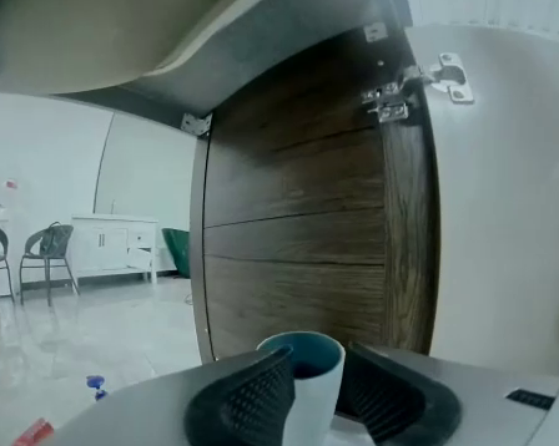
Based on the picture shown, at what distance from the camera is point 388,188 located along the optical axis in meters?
0.164

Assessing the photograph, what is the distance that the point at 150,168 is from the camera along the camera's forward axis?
2758 millimetres

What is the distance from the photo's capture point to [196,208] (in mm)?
431

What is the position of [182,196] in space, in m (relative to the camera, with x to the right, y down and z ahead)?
(-1.655, -0.486, 3.198)

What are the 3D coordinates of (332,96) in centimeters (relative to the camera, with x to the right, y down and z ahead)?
(6.1, -16.6, 22.1)

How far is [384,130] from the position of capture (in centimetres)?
17.1

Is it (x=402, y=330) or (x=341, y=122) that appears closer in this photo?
(x=402, y=330)

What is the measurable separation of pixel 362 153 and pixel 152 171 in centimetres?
341.6

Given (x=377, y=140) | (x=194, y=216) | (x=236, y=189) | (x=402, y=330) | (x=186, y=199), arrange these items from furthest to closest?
(x=186, y=199)
(x=194, y=216)
(x=236, y=189)
(x=377, y=140)
(x=402, y=330)

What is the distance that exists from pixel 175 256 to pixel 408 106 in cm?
284.7

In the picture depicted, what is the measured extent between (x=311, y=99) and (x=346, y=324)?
11.57 inches

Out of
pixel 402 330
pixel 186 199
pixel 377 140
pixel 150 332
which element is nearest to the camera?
pixel 402 330

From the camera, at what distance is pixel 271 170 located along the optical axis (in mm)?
279

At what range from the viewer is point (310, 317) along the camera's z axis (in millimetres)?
208

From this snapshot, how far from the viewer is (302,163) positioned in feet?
0.789

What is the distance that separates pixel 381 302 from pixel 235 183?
29.4 centimetres

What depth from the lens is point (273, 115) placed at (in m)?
0.291

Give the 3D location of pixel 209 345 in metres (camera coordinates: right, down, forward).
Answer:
(-0.173, 0.272, 0.373)

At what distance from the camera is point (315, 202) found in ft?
0.725

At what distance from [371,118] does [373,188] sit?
81 millimetres

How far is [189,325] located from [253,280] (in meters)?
1.008

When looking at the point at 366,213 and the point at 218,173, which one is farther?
the point at 218,173
